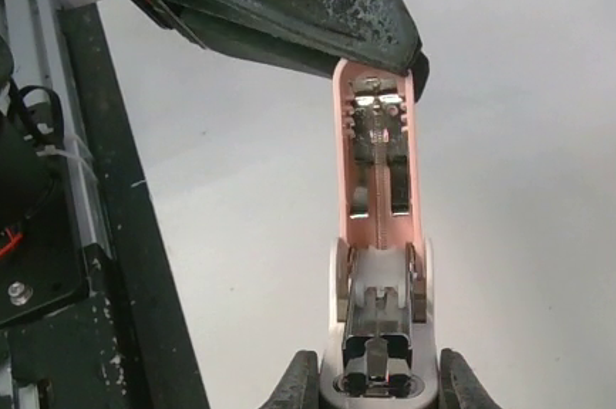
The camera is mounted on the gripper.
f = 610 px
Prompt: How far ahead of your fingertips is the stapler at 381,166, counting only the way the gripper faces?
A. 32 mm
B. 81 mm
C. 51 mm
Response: C

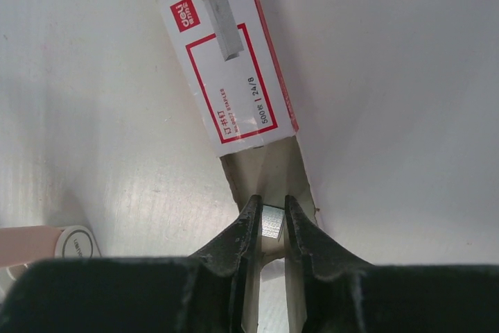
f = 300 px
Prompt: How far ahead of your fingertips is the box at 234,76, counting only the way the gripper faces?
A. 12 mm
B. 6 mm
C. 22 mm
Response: C

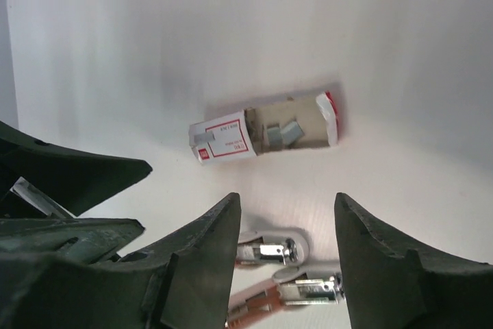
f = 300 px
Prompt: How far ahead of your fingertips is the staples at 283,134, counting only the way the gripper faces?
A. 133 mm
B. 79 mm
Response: B

